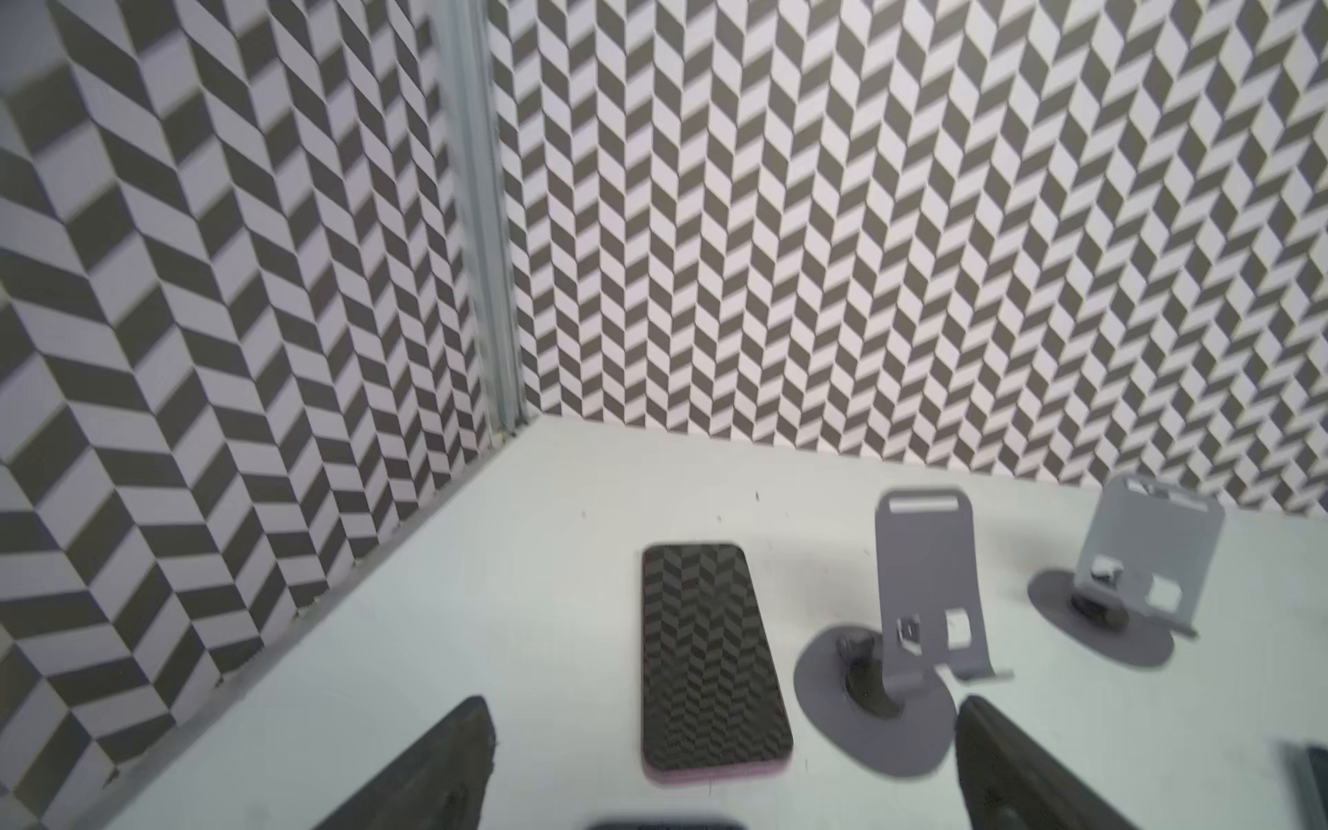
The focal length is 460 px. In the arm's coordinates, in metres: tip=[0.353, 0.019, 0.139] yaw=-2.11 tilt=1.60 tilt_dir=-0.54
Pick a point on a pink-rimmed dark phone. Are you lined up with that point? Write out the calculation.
Pink-rimmed dark phone: at (707, 661)
Going straight down, the gripper lands: below the picture
Gap right in the picture ≈ 0.015 m
Gap up in the picture ≈ 0.122 m
Picture right, in the arm's axes = (cos(yaw), sin(yaw)) = (cos(-2.11), sin(-2.11)) = (-0.513, -0.858)
Picture up, in the arm's axes = (-sin(yaw), cos(yaw)) = (0.858, -0.513)
Move = gap right × picture right + gap up × picture up = 0.015 × (-0.513, -0.858) + 0.122 × (0.858, -0.513) = (0.097, -0.075) m
Target = tip + move = (0.353, 0.019) + (0.097, -0.075) = (0.450, -0.056) m
Length of the move = √(0.097² + (-0.075)²) = 0.123 m
Lined up (within 0.02 m)? 0.123 ≥ 0.02, so no
